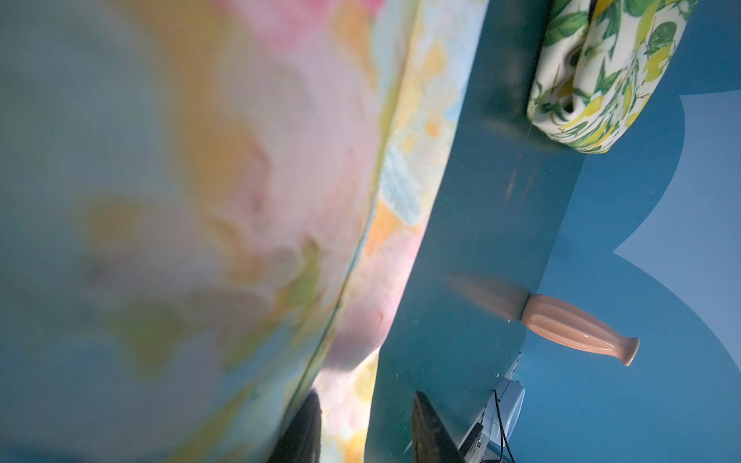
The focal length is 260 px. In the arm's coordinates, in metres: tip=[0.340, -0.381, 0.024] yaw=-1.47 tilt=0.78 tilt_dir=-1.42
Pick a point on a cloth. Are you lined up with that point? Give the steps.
Cloth: pixel (608, 50)
Spot straight below the gripper: (341, 379)
Gap right in the picture ≈ 0.150 m
Gap up in the picture ≈ 0.115 m
Picture right, in the arm's axes = (cos(yaw), sin(yaw)) = (cos(-1.47), sin(-1.47)) = (0.101, -0.995)
Picture up, in the arm's axes = (-sin(yaw), cos(yaw)) = (0.995, 0.101)
Move = gap right · picture right + gap up · picture up = 0.150 · (0.101, -0.995) + 0.115 · (0.995, 0.101) = (0.130, -0.138) m
Goal = tip + move = (0.340, -0.381) + (0.130, -0.138) = (0.470, -0.519) m
Length of the move = √(0.130² + (-0.138)²) = 0.190 m
Lined up (within 0.02 m)? 0.190 ≥ 0.02, so no
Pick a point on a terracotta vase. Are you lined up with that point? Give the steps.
Terracotta vase: pixel (552, 317)
Spot straight below the gripper: (341, 379)
Gap right in the picture ≈ 0.365 m
Gap up in the picture ≈ -0.157 m, after correcting for the viewing angle (in raw pixels, the point is above the landing spot)
Picture right, in the arm's axes = (cos(yaw), sin(yaw)) = (cos(-1.47), sin(-1.47)) = (0.101, -0.995)
Picture up, in the arm's axes = (-sin(yaw), cos(yaw)) = (0.995, 0.101)
Move = gap right · picture right + gap up · picture up = 0.365 · (0.101, -0.995) + (-0.157) · (0.995, 0.101) = (-0.119, -0.379) m
Goal = tip + move = (0.340, -0.381) + (-0.119, -0.379) = (0.221, -0.760) m
Length of the move = √((-0.119)² + (-0.379)²) = 0.397 m
Lined up (within 0.02 m)? 0.397 ≥ 0.02, so no
